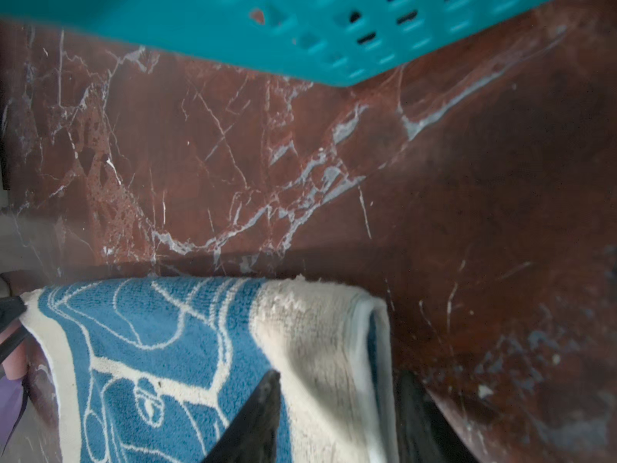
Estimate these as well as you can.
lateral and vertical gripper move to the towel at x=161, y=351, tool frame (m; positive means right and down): [-0.107, 0.047]
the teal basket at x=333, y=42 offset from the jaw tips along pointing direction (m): 0.026
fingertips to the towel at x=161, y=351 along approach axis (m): 0.053
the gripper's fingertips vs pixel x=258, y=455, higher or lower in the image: higher
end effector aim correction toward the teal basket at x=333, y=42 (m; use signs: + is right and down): [0.001, -0.099]
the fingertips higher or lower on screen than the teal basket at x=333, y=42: lower
